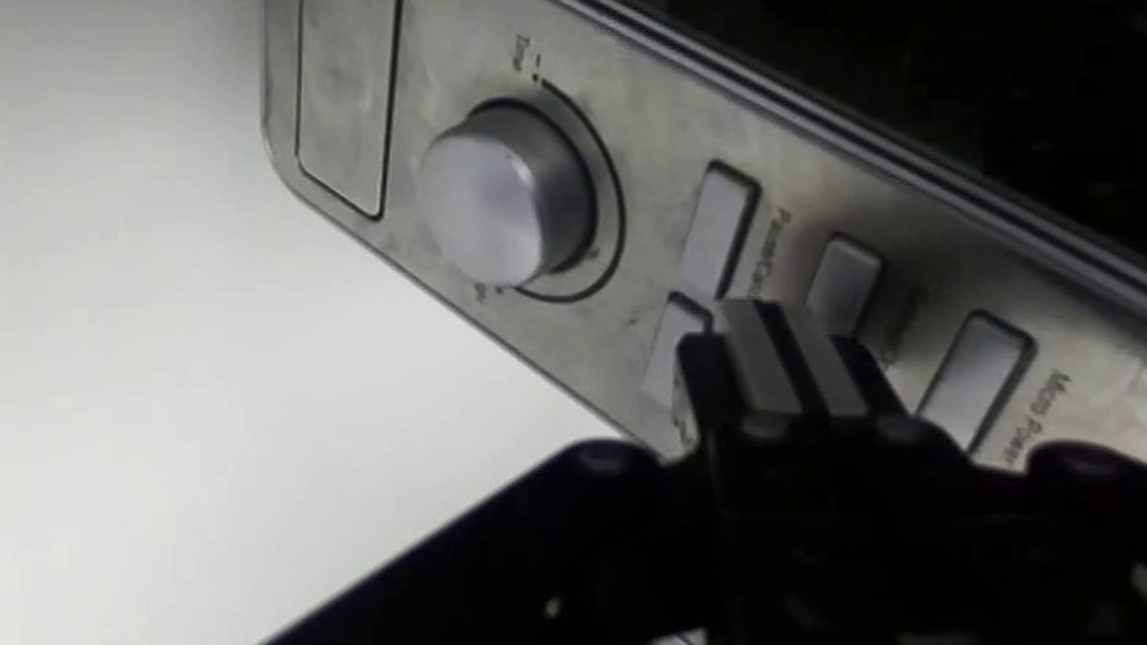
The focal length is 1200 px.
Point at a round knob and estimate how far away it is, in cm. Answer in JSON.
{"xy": [498, 180], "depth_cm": 20.0}
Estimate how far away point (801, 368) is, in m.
0.147
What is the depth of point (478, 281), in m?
0.214
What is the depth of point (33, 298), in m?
0.254
